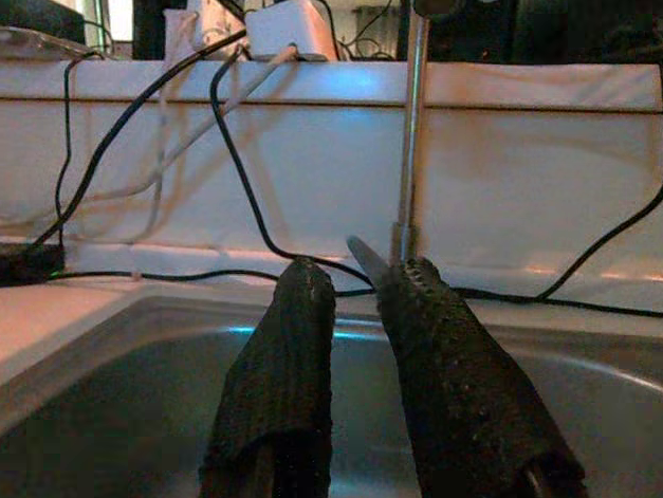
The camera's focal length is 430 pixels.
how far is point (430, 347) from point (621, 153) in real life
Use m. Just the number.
0.44

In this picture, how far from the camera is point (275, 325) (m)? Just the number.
0.08

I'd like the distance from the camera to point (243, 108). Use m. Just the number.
0.44

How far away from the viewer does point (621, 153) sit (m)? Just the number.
0.41

